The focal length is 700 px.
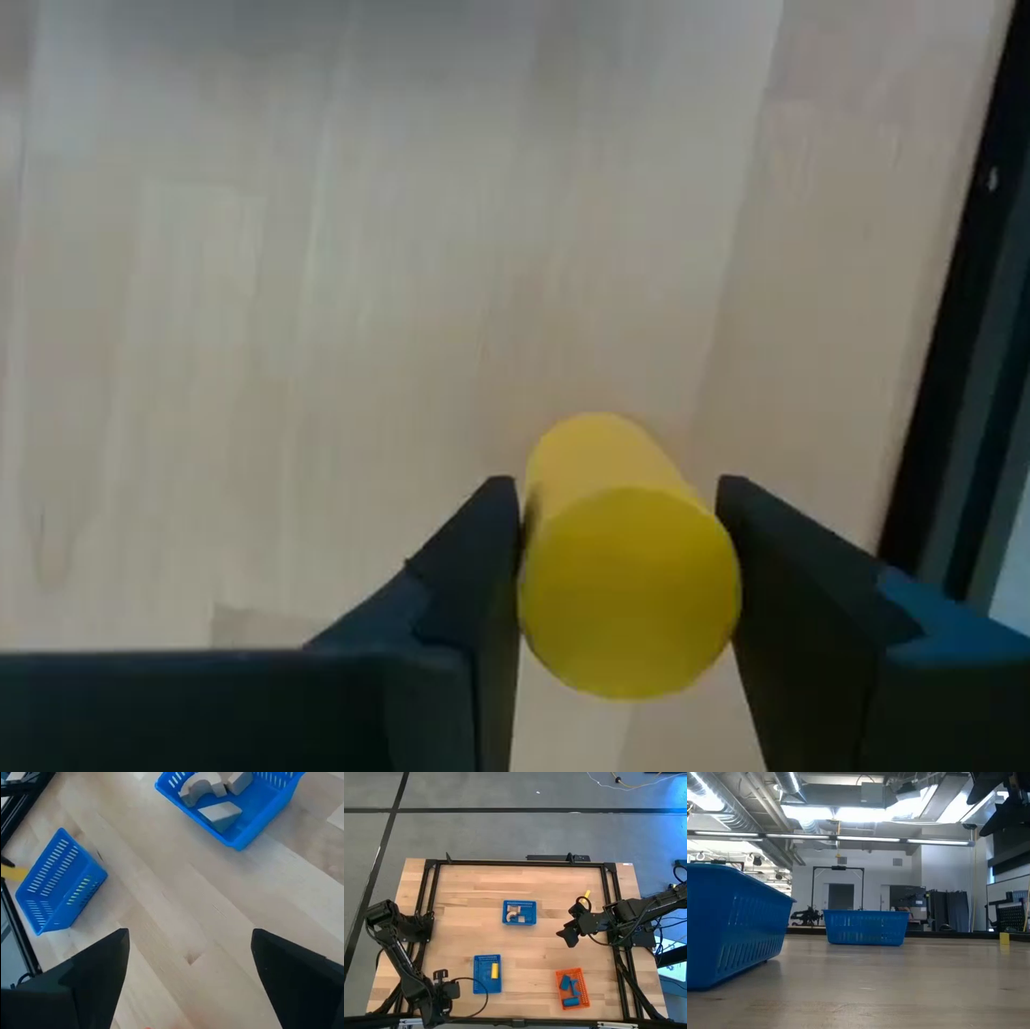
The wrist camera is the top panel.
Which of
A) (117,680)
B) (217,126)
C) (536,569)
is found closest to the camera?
(117,680)

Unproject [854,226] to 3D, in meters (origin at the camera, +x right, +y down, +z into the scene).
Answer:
(0.085, -0.040, 0.169)

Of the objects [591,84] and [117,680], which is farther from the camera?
[591,84]

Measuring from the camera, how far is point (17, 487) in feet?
0.541

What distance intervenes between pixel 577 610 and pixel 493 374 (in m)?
0.089

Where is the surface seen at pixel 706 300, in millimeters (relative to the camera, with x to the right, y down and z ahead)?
(47, -21, 167)

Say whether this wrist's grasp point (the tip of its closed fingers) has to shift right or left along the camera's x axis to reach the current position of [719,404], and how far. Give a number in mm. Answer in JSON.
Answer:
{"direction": "right", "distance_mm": 35}

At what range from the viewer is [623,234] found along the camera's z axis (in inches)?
6.50

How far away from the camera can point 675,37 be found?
0.529 ft

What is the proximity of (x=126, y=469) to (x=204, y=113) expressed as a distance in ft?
0.273

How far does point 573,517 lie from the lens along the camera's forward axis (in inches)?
3.32

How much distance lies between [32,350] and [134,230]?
0.036m

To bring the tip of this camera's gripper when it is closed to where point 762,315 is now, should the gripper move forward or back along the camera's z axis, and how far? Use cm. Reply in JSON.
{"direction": "forward", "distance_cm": 6.1}

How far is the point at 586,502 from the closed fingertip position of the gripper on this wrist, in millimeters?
26

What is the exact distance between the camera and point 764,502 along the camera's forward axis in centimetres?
9.3

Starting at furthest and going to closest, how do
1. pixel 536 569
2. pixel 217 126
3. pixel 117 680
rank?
pixel 217 126, pixel 536 569, pixel 117 680

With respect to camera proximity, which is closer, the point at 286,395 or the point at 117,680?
the point at 117,680

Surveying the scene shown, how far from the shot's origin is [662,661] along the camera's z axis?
85 mm

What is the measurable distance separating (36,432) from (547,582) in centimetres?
14.0

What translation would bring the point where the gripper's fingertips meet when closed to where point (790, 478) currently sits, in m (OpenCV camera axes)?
(0.055, 0.004, 0.065)

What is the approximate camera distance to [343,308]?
16.4 cm

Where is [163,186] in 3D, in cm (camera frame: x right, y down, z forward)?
(-7.8, -4.5, 15.9)

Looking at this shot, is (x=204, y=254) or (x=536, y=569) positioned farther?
(x=204, y=254)

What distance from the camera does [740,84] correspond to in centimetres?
16.3

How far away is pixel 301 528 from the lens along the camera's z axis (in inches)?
6.70

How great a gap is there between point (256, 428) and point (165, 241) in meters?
0.047

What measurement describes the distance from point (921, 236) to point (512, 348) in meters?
0.107
